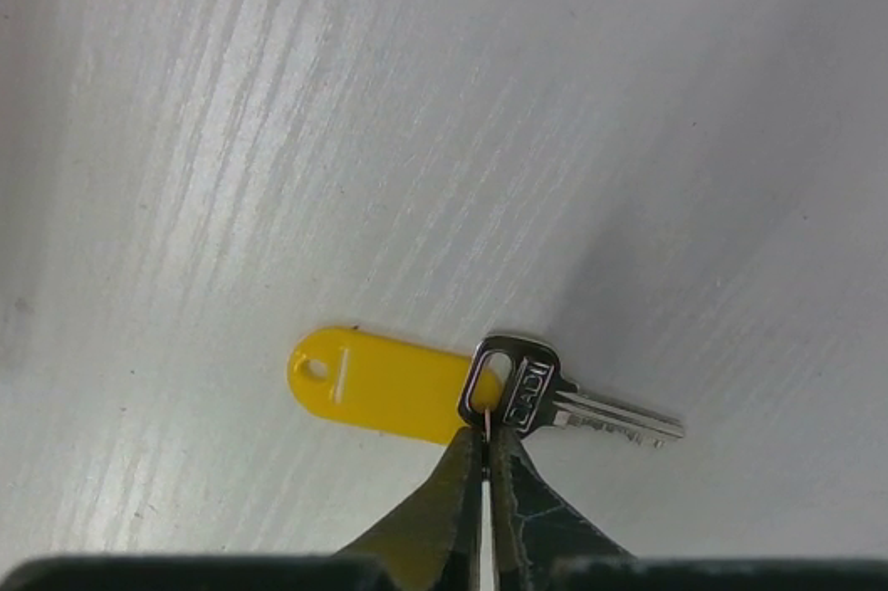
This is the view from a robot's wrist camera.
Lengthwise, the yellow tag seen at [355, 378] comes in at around 0.039 m.
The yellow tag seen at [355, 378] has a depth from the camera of 0.150 m.
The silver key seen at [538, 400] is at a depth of 0.149 m.
